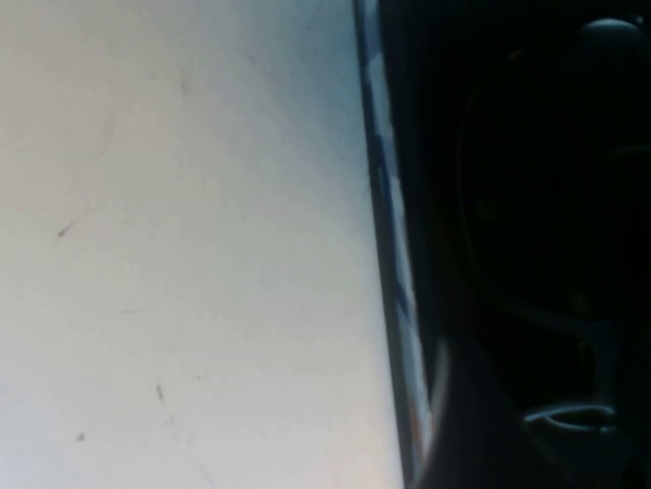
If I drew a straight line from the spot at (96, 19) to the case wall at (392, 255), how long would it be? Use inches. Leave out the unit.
3.4
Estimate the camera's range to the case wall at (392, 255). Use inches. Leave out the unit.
5.9
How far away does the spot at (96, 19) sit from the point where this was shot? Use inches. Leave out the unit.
5.5
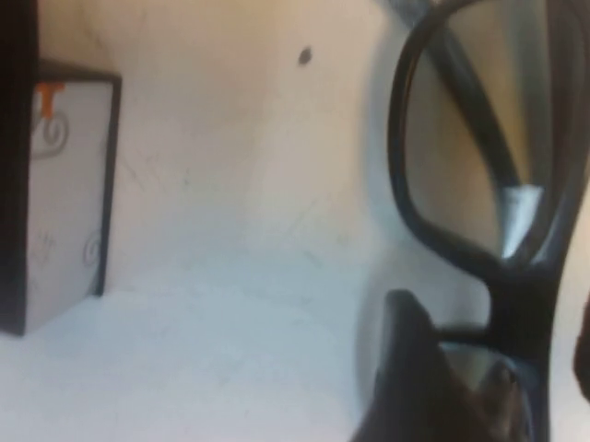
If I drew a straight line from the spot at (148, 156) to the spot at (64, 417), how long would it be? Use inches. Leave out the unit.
3.7
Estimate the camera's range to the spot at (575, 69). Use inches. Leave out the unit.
4.9
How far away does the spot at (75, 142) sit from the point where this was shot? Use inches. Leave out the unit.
5.4
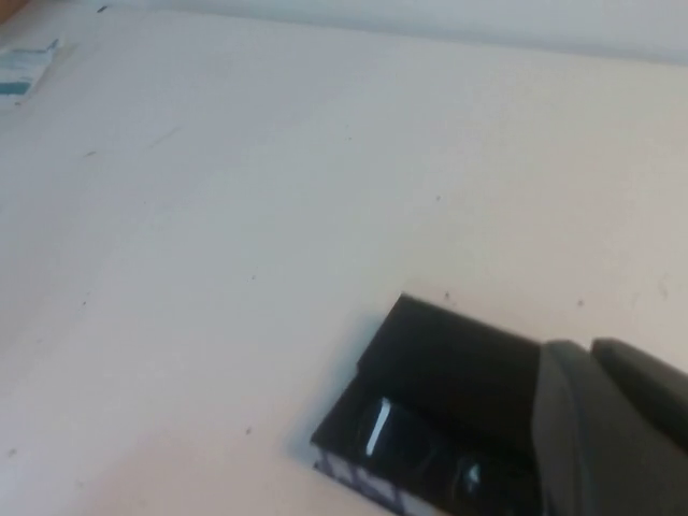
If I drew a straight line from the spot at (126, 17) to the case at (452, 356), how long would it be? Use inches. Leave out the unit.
37.1
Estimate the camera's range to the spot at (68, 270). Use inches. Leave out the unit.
26.2
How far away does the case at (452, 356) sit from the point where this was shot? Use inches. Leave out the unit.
17.4
